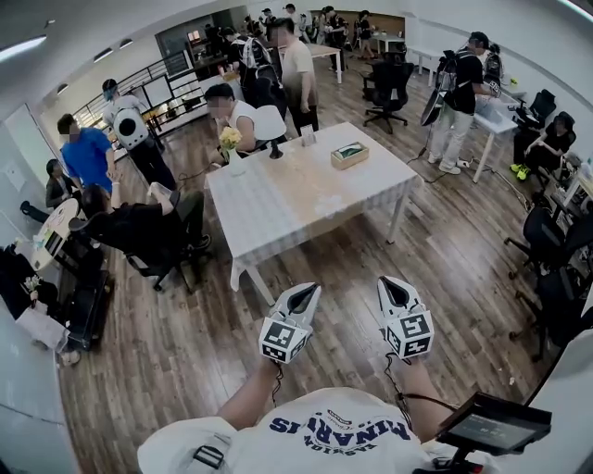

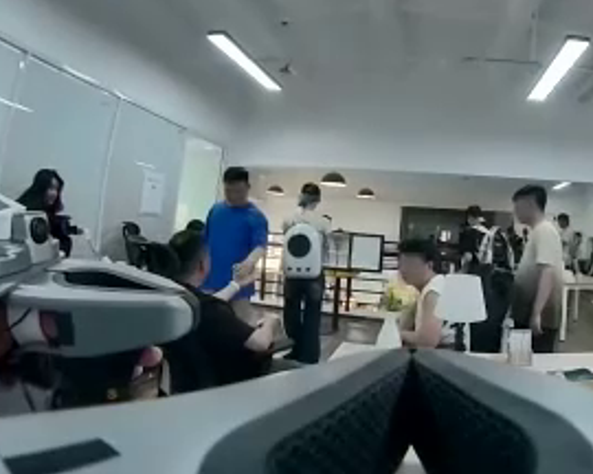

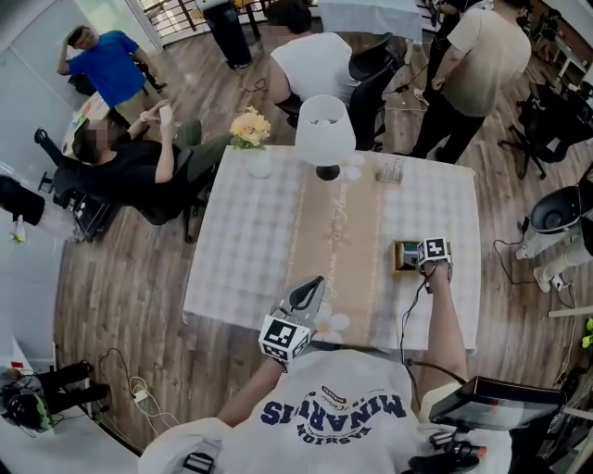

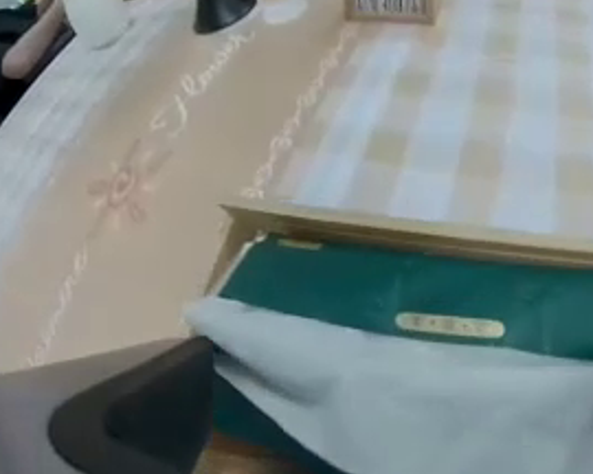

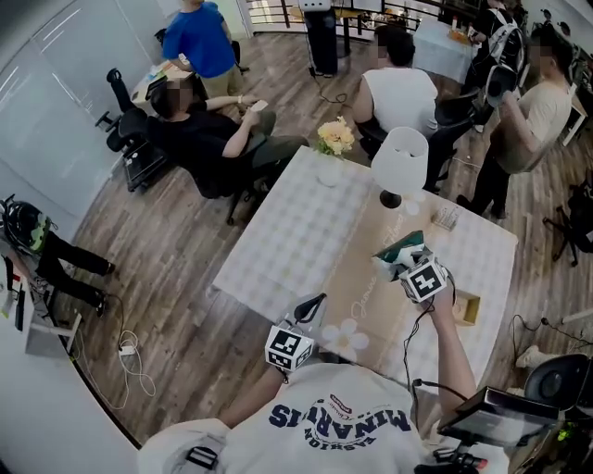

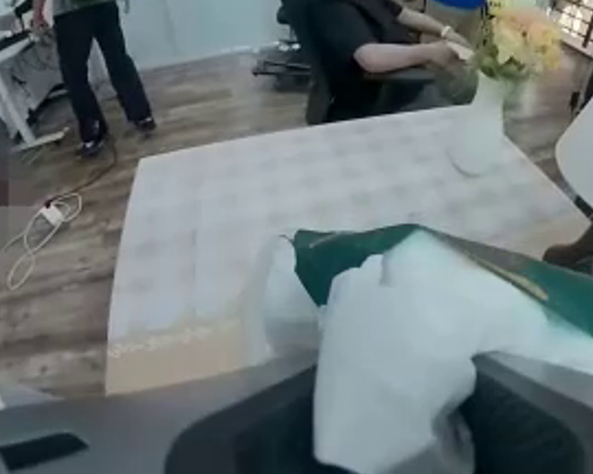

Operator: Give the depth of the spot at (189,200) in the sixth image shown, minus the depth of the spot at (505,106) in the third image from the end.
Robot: 0.43 metres.
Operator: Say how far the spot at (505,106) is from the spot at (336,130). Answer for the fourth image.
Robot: 0.14 metres.
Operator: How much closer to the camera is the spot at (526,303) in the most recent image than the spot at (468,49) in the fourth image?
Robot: 0.17 metres.
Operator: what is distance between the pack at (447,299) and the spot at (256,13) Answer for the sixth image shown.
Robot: 3.68 metres.
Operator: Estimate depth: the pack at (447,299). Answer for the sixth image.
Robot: 0.08 metres.
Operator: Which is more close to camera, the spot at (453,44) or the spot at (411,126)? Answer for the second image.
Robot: The spot at (453,44).
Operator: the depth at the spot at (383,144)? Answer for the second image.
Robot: 4.46 metres.
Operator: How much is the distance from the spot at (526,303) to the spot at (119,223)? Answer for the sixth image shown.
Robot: 2.16 metres.
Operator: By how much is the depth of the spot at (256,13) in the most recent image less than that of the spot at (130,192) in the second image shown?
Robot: 0.76 metres.
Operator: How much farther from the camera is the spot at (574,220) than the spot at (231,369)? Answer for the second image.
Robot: 2.41 metres.
